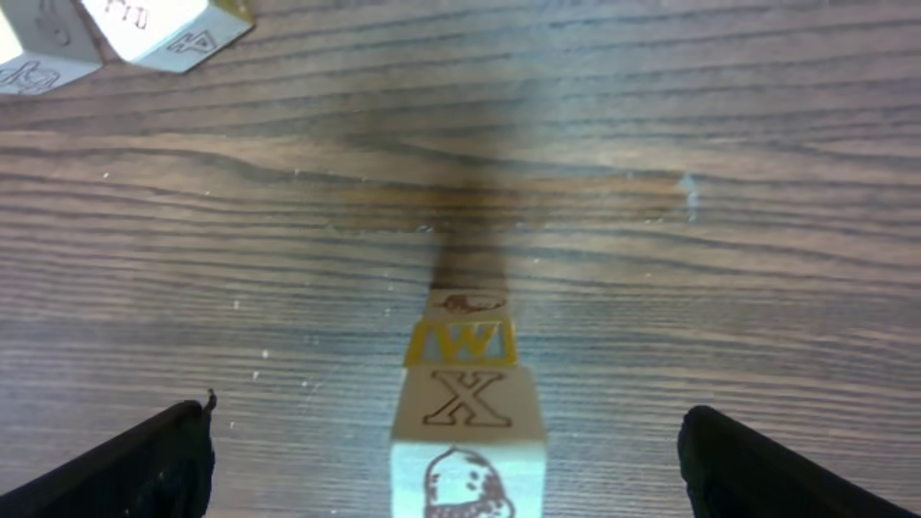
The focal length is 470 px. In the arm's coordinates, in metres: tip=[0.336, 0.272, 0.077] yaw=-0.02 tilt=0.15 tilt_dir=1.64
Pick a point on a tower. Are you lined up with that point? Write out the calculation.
Tower: pixel (464, 396)
Spot straight below the gripper: (455, 428)
Offset right in the picture ≈ 0.002 m
Offset up in the picture ≈ 0.001 m
Picture right, in the arm's axes = (cos(yaw), sin(yaw)) = (cos(-0.02), sin(-0.02)) = (1.000, -0.020)
Picture up, in the arm's axes = (-sin(yaw), cos(yaw)) = (0.020, 1.000)
Move = offset right · picture right + offset up · picture up = 0.002 · (1.000, -0.020) + 0.001 · (0.020, 1.000) = (0.002, 0.001) m
New position = tip + move = (0.336, 0.272) + (0.002, 0.001) = (0.338, 0.273) m
Distance to move = √(0.002² + 0.001²) = 0.002 m
Lined up (within 0.02 m)? 0.002 < 0.02, so yes
